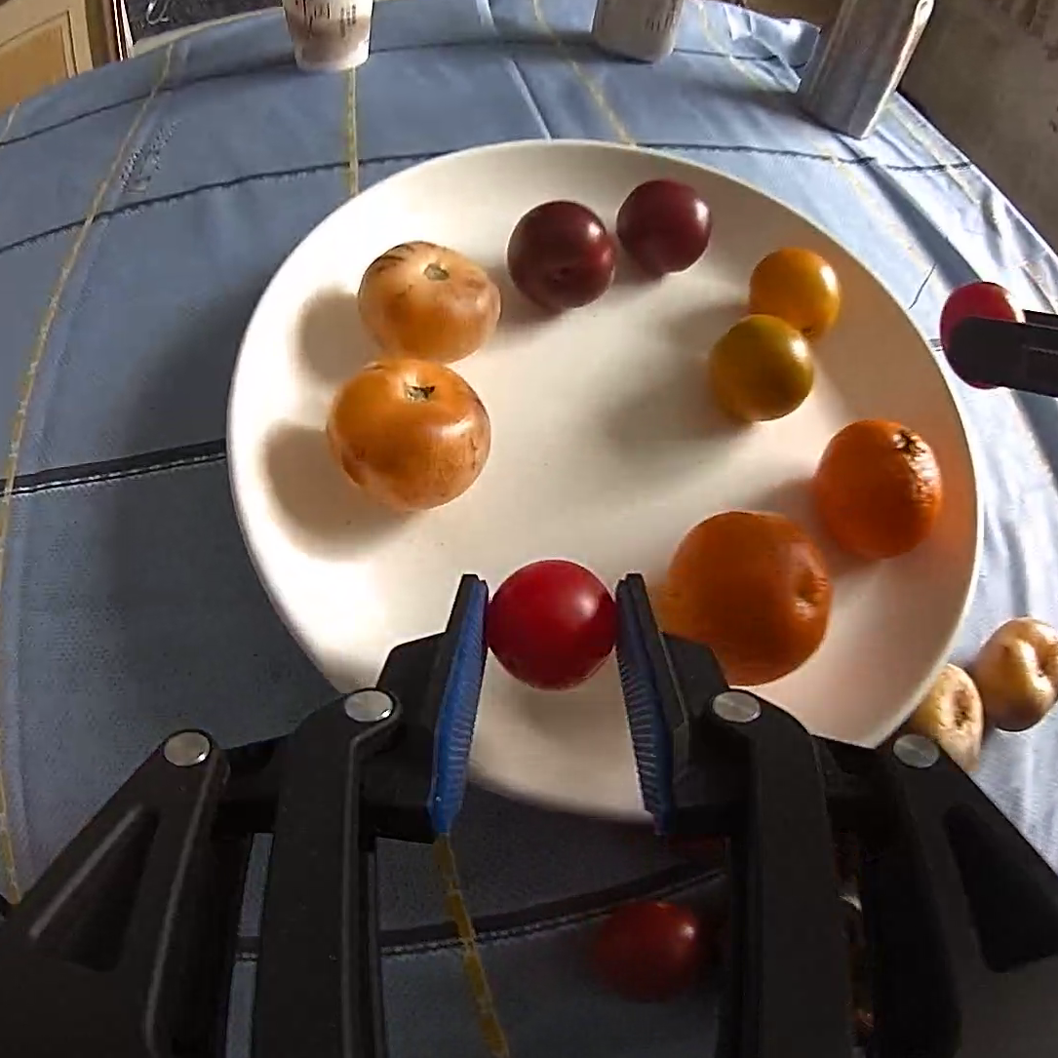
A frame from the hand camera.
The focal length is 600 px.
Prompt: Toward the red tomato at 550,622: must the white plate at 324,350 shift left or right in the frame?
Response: Right

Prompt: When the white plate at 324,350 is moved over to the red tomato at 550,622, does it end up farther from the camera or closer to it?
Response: Closer

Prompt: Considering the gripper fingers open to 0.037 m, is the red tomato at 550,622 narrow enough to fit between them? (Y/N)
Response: Y

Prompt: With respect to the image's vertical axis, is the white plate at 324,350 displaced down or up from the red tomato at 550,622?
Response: Up

